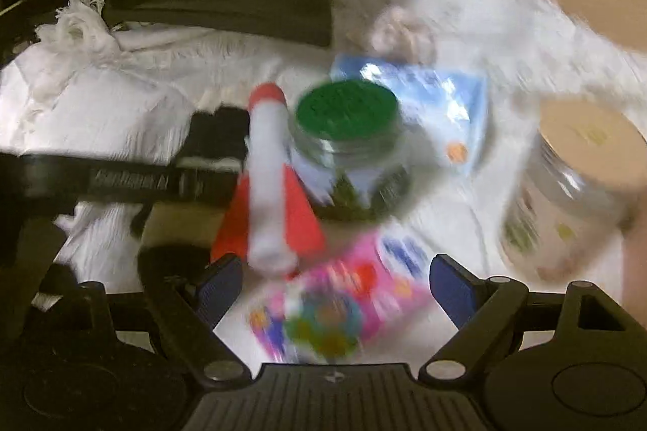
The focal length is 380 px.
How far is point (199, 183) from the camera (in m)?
0.186
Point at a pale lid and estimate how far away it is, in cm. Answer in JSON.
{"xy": [592, 138], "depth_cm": 16.3}
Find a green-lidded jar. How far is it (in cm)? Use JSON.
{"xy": [348, 151], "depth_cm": 21.2}
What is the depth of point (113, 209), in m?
0.282
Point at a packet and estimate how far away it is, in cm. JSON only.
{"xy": [342, 302], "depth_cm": 18.8}
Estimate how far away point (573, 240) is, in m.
0.174
